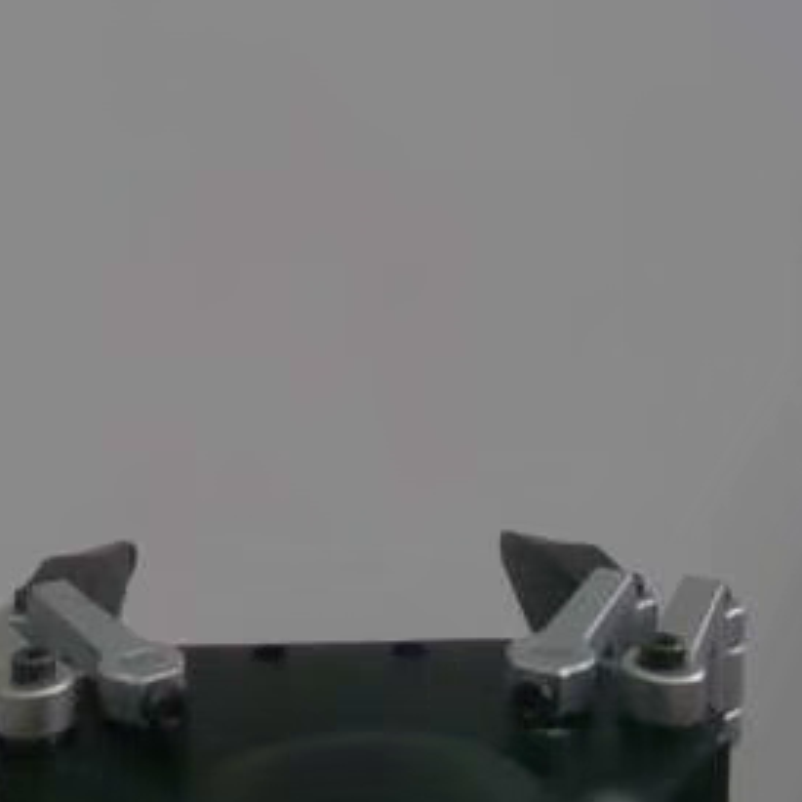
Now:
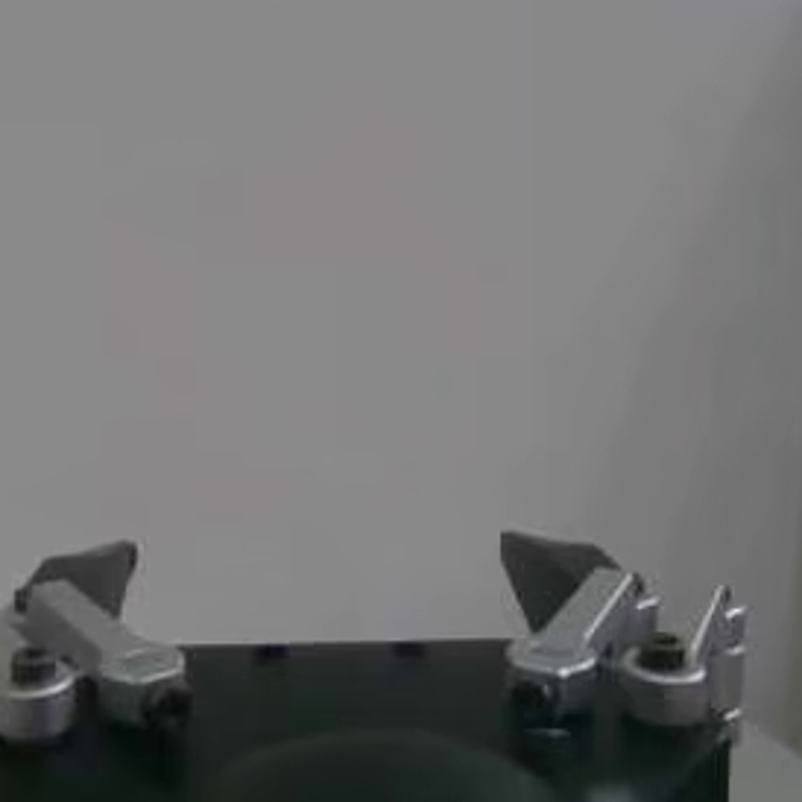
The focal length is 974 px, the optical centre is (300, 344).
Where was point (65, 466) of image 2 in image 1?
[189, 621]
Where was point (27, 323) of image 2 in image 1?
[160, 466]
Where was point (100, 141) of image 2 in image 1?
[248, 277]
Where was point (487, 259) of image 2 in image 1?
[663, 420]
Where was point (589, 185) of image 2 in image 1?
[785, 343]
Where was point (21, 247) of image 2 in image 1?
[159, 385]
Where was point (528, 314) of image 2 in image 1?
[708, 485]
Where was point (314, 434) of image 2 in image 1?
[459, 605]
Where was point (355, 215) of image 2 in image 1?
[517, 366]
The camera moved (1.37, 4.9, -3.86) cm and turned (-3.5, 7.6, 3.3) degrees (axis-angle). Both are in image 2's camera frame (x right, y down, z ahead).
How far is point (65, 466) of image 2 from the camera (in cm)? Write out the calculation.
Match in image 1: (189, 621)
Lens distortion: small
With the camera's turn undone = (189, 621) rotated by (3.5, -7.6, -3.3) degrees = (73, 573)
Disparity in y = 573 - 466 = 107 px
Pixels from centre = 573 - 344 = 229 px
Depth = (focal length * move down - pixels from centre * move ahead) / disparity = (974 * 4.9 - 229 * (-3.86)) / 107 = (4772.6 - (-883.94)) / 107 = 5656.54 / 107 = 52.9 cm
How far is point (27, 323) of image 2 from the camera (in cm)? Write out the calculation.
Match in image 1: (160, 466)
Lens distortion: small
With the camera's turn undone = (160, 466) rotated by (3.5, -7.6, -3.3) degrees = (32, 420)
Disparity in y = 420 - 323 = 97 px
Pixels from centre = 420 - 344 = 76 px
Depth = (focal length * move down - pixels from centre * move ahead) / disparity = (974 * 4.9 - 76 * (-3.86)) / 97 = (4772.6 - (-293.36)) / 97 = 5065.96 / 97 = 52.2 cm
